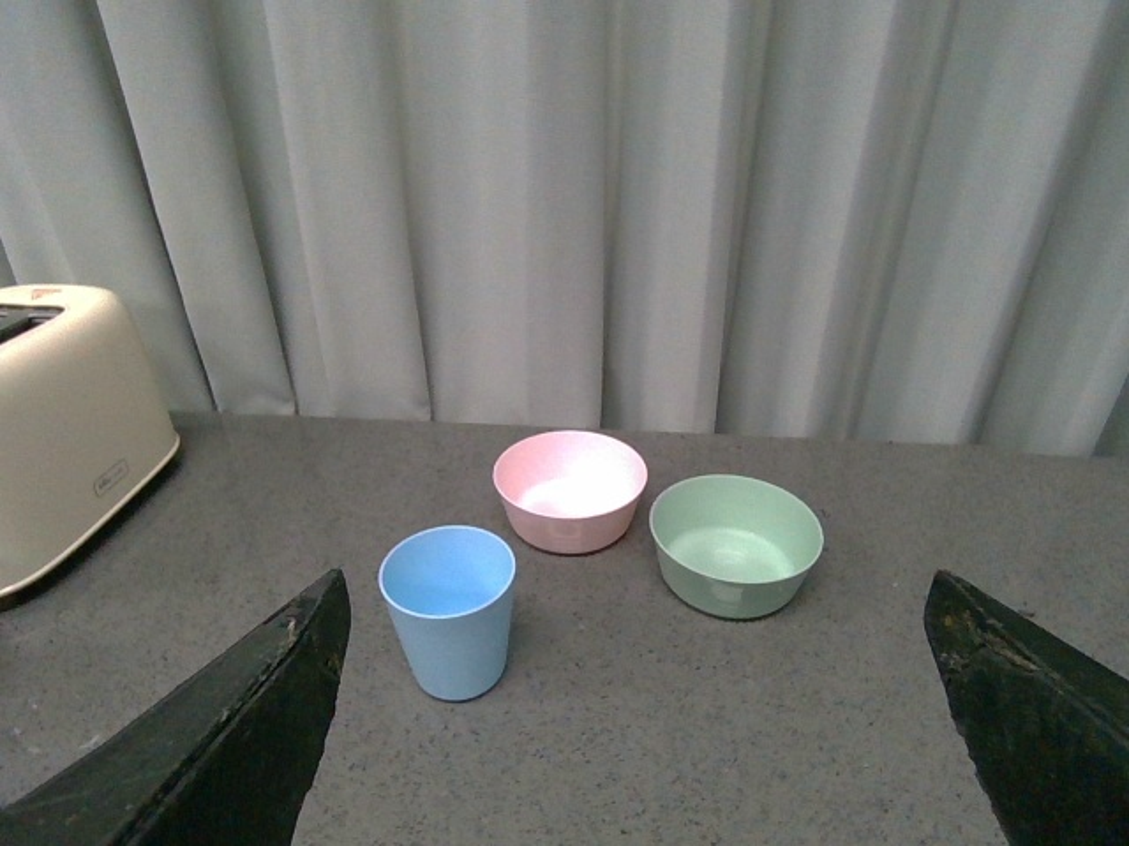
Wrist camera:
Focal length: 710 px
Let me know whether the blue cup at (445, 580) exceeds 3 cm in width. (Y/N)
Y
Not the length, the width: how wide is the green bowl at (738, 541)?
about 11.5 cm
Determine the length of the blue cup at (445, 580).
about 9.9 cm
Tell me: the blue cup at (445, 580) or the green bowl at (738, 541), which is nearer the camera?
the blue cup
